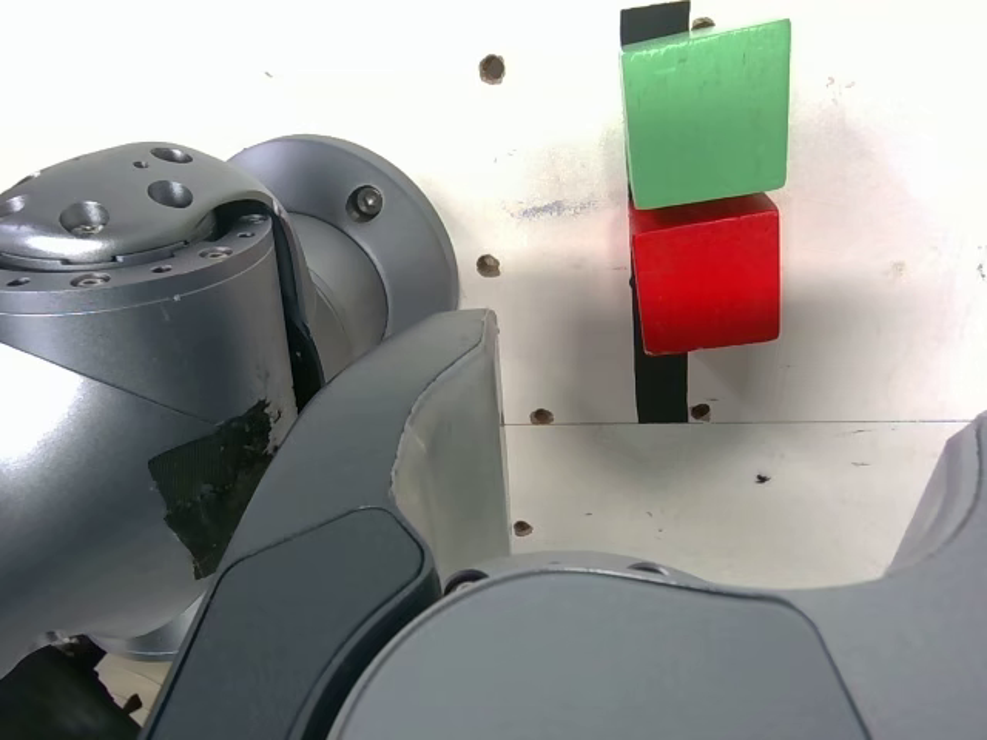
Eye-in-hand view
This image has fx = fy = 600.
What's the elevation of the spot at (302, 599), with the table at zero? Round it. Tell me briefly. Its height is 17cm.
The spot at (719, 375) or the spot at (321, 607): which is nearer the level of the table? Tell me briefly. It's the spot at (719, 375).
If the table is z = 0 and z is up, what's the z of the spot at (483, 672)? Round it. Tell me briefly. Its height is 18cm.
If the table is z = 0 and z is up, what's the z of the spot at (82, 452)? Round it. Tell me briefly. It's 14cm up.
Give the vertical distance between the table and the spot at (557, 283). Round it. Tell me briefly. Its height is 0cm.
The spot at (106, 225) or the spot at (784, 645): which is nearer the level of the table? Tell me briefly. The spot at (106, 225) is lower.
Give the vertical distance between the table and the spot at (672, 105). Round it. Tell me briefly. It's 4cm up.
